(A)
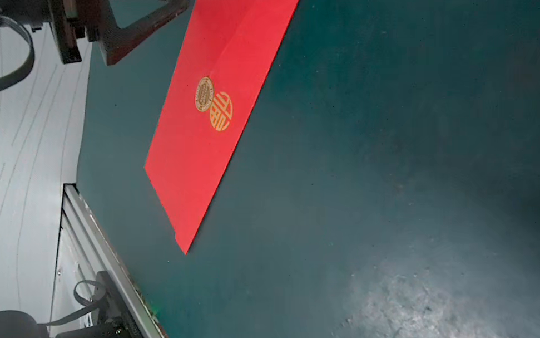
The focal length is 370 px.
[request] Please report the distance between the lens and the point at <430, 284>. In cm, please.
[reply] 15.6
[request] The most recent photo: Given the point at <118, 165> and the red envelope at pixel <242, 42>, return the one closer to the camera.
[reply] red envelope at pixel <242, 42>
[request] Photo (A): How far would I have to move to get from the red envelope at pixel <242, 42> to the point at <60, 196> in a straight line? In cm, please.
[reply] 44.4
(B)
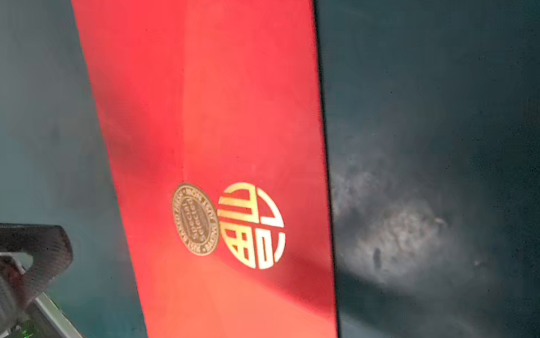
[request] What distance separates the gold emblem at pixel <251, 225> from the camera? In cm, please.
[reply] 11.3
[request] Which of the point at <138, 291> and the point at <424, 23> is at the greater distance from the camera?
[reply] point at <138, 291>
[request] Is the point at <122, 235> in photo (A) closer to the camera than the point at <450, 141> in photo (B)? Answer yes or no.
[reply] no
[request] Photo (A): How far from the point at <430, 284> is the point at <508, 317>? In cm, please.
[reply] 2.8
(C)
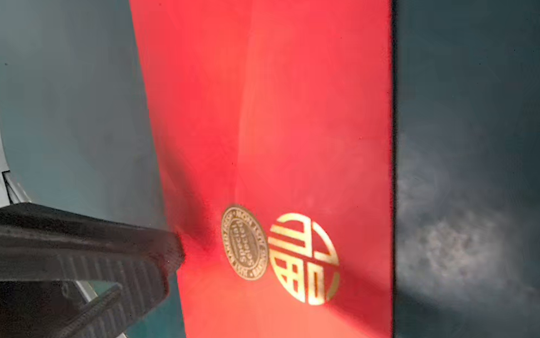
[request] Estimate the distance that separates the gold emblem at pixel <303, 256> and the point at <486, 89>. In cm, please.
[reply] 6.1
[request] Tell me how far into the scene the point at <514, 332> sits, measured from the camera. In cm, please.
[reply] 7.3
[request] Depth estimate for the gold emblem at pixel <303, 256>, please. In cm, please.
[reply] 10.9
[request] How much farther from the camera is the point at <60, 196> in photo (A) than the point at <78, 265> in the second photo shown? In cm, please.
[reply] 33.8
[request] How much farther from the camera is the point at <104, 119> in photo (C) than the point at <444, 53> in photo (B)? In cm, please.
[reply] 12.3
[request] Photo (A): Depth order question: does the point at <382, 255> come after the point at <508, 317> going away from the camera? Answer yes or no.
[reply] yes
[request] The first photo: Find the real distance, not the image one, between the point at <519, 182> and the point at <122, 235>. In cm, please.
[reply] 36.0
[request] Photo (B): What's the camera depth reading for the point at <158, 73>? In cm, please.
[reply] 12.3
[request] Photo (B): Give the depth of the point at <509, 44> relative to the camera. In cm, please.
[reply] 6.5
